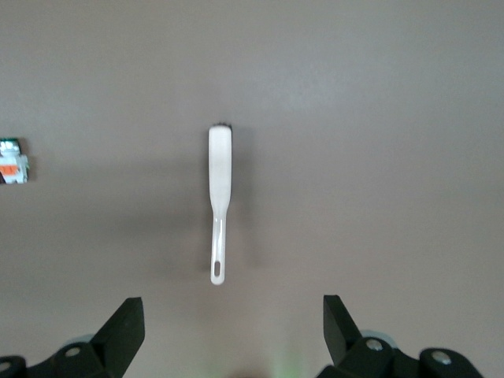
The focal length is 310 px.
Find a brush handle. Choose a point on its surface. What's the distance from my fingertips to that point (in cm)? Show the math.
Where the fingertips would meet: pixel (233, 301), depth ≈ 16.4 cm
Brush handle: pixel (219, 222), depth ≈ 56.2 cm
Ahead = object depth − fingertip depth = 56.2 − 16.4 = 39.8 cm
Right of the fingertips ≈ -5.3 cm
Down from the fingertips ≈ 0.0 cm
Total distance = √(ahead² + right² + down²) = √(39.8² + (-5.3)² + 0.0²) = 40.2 cm
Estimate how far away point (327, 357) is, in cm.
67.9
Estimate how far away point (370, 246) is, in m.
0.612
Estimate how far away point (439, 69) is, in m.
0.529
